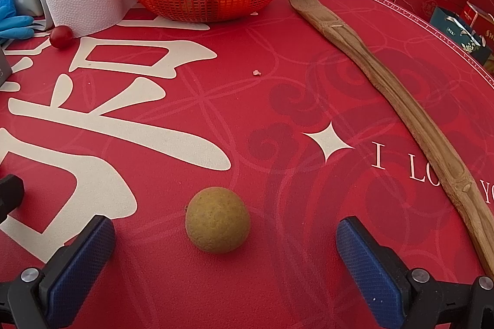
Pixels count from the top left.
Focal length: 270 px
<question>Cutting the photo along a vertical line between the long wooden back scratcher and the tan longan, which half, left or right, would the long wooden back scratcher end up in?
(A) left
(B) right</question>
<answer>B</answer>
<question>On the horizontal interval spanning the centers of the tan longan and the long wooden back scratcher, which end, left or right, is the tan longan at?
(A) left
(B) right</question>
<answer>A</answer>
<question>Suppose scene points in front of the lens get negative z values. Which object's z is the maximum of the two, the long wooden back scratcher or the tan longan?
(A) the tan longan
(B) the long wooden back scratcher</question>
<answer>A</answer>
